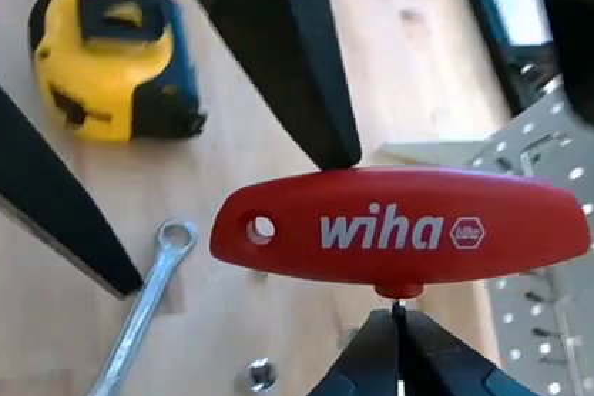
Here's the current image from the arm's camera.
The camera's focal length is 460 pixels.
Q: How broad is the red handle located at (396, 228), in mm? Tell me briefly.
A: The physical width of the red handle located at (396, 228) comes out to 27 mm.
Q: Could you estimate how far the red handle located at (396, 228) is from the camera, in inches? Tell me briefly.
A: The camera is separated from the red handle located at (396, 228) by 3.5 in.
